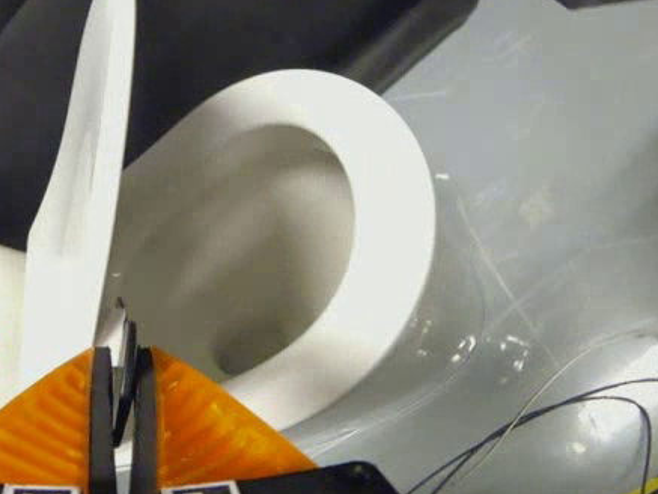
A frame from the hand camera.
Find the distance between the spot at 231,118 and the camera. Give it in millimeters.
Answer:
450 mm
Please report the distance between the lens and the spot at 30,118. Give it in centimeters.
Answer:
63.4 cm
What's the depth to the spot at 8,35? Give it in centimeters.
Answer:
51.3 cm
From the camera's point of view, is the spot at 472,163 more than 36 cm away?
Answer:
yes
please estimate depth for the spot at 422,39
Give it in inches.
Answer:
34.3 in
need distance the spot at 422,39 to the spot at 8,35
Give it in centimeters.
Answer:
73.6 cm
